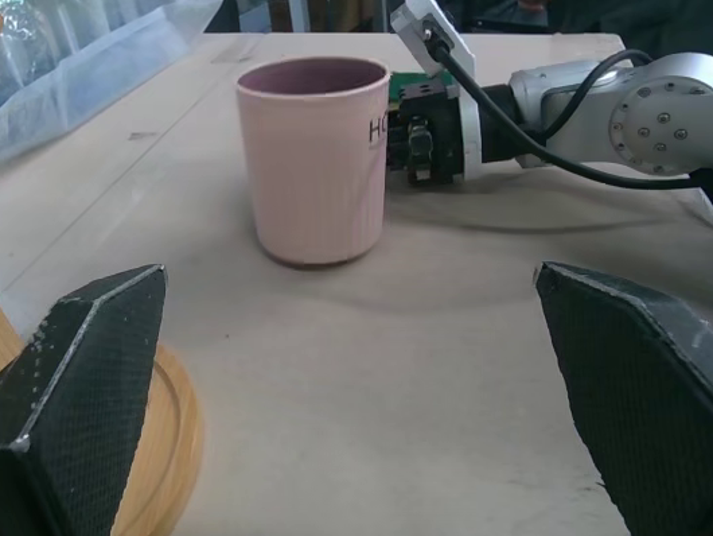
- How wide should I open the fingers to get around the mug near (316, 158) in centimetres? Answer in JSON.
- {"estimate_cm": 7.2}
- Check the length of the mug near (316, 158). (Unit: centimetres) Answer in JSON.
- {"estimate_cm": 11.6}
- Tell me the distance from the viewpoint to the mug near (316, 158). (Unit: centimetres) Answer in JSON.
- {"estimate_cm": 26.3}
